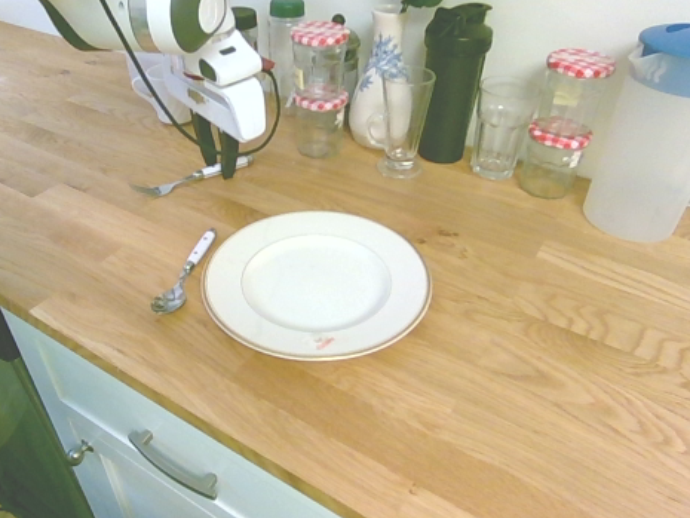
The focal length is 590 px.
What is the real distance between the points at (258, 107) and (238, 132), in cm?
4.1
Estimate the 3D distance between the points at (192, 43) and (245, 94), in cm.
10.9
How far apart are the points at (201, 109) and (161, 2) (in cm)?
22.0
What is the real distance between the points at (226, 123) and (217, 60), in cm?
8.8
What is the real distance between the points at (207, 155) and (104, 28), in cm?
28.5
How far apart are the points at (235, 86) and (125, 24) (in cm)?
14.9
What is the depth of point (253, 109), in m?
0.729
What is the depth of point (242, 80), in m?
0.718
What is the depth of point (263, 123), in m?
0.749
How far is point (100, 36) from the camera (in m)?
0.627
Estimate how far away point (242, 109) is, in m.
0.719
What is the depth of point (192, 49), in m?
0.632
